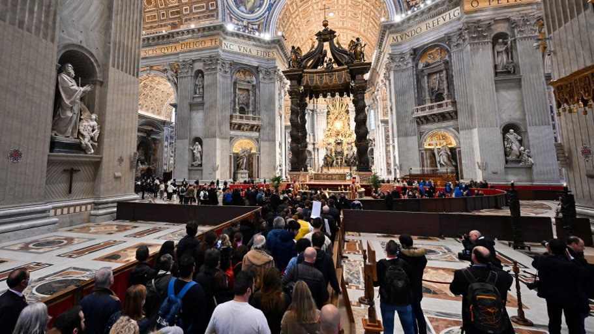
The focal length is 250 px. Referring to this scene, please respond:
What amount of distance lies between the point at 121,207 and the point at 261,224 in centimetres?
724

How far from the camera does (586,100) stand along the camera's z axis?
13.7 ft

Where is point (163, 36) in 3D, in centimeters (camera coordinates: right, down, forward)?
(-1141, -1121, 2125)

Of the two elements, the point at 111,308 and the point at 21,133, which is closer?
the point at 111,308

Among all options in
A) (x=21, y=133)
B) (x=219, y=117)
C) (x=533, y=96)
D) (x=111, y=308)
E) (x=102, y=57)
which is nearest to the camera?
(x=111, y=308)

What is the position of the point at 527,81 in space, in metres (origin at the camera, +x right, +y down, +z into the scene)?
(13.49, -4.99, 14.52)

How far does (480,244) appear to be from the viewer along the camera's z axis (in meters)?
3.16

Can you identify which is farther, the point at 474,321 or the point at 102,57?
the point at 102,57

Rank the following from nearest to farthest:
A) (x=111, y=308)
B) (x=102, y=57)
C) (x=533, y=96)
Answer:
(x=111, y=308), (x=102, y=57), (x=533, y=96)

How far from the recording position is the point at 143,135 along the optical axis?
27.6 metres

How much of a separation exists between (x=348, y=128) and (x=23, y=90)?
25333 millimetres

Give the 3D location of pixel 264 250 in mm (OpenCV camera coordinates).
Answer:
(-365, 931, 2773)

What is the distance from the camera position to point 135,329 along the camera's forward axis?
133 centimetres

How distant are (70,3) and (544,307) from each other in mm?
13428

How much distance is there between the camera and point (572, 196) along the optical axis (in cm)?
505

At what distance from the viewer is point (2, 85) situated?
19.3 feet

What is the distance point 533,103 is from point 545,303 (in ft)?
52.4

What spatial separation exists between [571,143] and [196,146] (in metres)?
20.5

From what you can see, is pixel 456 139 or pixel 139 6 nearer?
pixel 139 6

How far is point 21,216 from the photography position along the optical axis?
599cm

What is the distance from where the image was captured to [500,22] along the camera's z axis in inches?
604

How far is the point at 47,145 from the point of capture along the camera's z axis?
6.75 m

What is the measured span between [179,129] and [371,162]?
23.9 m
